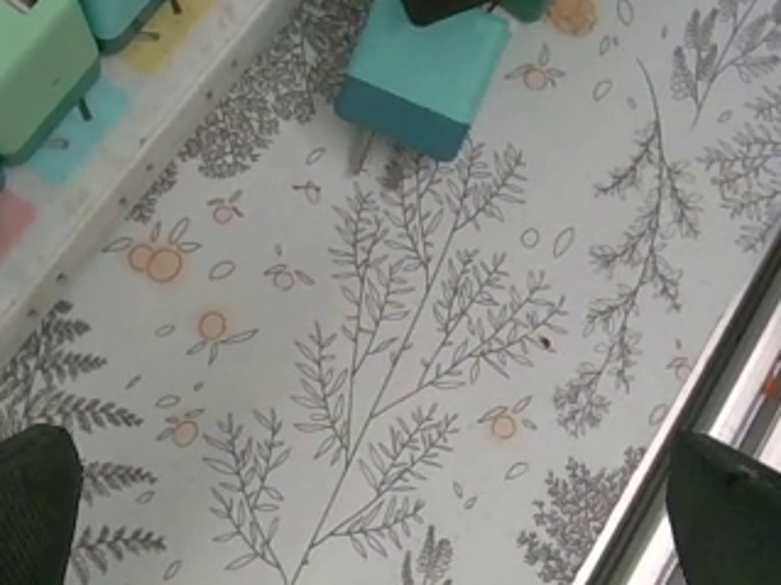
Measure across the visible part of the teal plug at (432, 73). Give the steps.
True size ≈ 4.1 cm
Edge pixels: (359, 42), (483, 95)
Size in pixels = sqrt((483 - 359)^2 + (95 - 42)^2) = 135 px
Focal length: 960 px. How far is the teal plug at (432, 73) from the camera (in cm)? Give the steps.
Depth = focal length * true size / size in pixels = 960 * 4.1 / 135 = 29.2 cm
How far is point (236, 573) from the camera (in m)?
0.288
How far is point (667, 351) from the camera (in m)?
0.315
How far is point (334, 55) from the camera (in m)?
0.318
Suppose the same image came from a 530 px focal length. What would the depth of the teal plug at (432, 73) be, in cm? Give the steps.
Depth = focal length * true size / size in pixels = 530 * 4.1 / 135 = 16.1 cm
